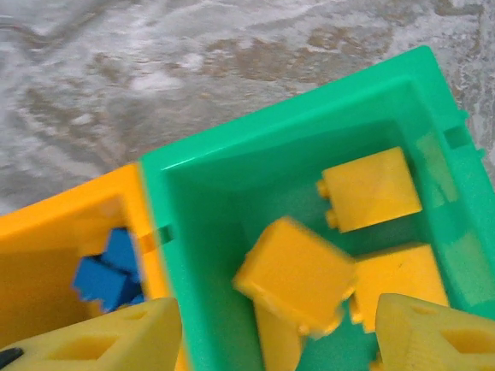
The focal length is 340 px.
(1) Which direction, right or left, should a viewer glance to move from the yellow brick located at x=371, y=190 over to the small blue brick located at x=97, y=281 in this picture?
Solution: left
(2) Which side border of the image, left or right, has less space between it and the yellow brick located at x=371, y=190?
Solution: right
